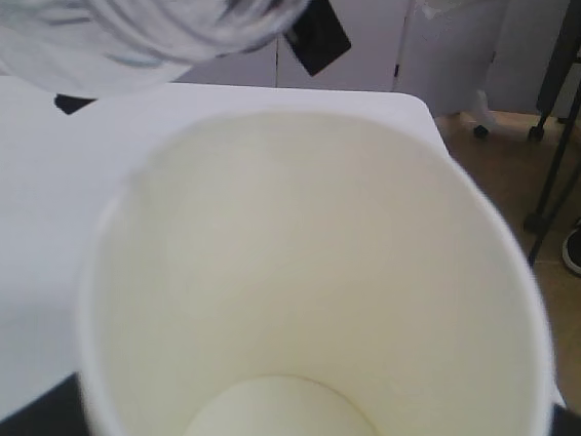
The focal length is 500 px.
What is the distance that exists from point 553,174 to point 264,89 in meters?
1.302

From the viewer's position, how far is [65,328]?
30.0 centimetres

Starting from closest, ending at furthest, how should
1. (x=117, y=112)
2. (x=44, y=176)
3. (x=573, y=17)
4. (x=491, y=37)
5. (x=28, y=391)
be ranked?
1. (x=28, y=391)
2. (x=44, y=176)
3. (x=117, y=112)
4. (x=573, y=17)
5. (x=491, y=37)

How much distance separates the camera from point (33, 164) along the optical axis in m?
0.425

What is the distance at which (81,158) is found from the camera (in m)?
0.435

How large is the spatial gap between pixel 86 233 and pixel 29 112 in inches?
7.95

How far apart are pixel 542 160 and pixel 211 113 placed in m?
1.631

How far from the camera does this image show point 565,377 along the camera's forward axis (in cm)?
117.0

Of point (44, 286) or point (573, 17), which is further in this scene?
point (573, 17)

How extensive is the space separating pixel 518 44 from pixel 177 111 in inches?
63.14

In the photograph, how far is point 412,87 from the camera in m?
1.762

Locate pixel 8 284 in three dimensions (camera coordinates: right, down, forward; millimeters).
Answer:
(-181, 43, 324)

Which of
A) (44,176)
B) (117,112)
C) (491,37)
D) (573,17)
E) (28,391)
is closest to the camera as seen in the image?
(28,391)

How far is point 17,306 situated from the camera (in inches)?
12.25

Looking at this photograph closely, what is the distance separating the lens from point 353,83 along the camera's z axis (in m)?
1.676

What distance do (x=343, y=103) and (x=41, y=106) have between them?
31.1 cm

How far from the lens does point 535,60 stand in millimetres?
1805

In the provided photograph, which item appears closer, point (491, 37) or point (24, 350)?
point (24, 350)

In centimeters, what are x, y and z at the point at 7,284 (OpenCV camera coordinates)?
(-18.1, 4.3, 32.4)

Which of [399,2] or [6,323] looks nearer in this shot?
[6,323]

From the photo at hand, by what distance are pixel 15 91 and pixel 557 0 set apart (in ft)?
5.659

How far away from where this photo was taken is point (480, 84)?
1.829 metres

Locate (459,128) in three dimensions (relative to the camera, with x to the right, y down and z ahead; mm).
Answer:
(650, -345, 1963)
